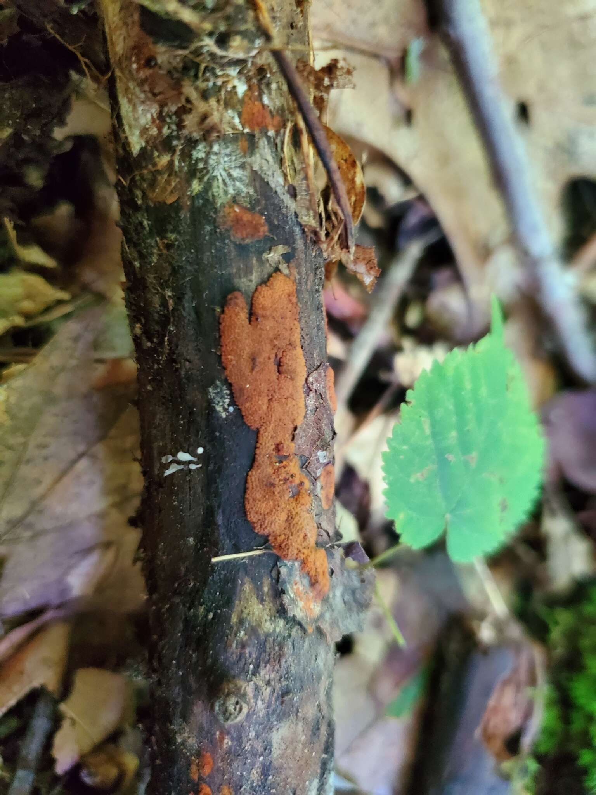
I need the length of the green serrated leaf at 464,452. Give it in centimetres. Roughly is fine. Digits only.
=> 6
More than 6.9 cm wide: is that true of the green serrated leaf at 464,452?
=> no
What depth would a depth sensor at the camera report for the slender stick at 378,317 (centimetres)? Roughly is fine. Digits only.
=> 18
